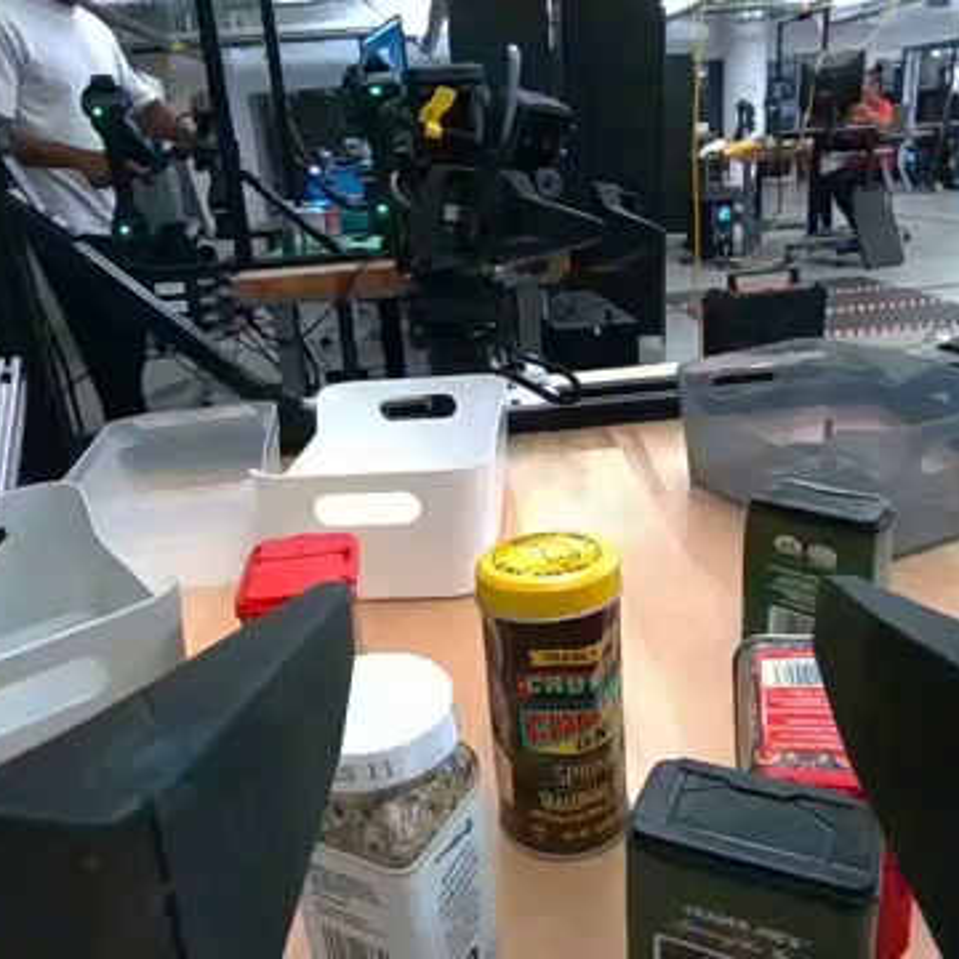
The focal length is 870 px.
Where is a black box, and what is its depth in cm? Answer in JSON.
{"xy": [752, 853], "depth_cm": 20.0}
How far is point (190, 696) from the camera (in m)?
0.074
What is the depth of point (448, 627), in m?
0.465
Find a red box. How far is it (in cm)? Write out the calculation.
Pixel: (291, 563)
Opposite edges: (239, 586), (358, 549)
Apparent span = √((358 − 239)² + (586 − 549)²) = 125 px
True span ≈ 5.1 cm
Distance from the camera = focal length × true span / apparent span = 870 × 5.1 / 125 = 35.5 cm
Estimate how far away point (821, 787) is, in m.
0.238
